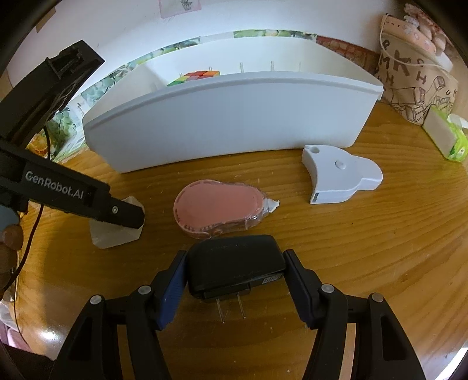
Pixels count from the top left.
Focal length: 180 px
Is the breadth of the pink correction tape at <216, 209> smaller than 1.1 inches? No
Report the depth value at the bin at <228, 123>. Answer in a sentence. In camera coordinates, the bin at <228, 123> has a depth of 5.5 inches.
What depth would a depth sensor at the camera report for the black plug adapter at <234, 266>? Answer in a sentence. In camera coordinates, the black plug adapter at <234, 266> has a depth of 3.8 inches.
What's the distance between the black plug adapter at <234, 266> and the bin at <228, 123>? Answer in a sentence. distance from the black plug adapter at <234, 266> to the bin at <228, 123> is roughly 4.4 inches
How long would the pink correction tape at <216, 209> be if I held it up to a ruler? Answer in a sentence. In real life, the pink correction tape at <216, 209> is about 2.9 inches long.
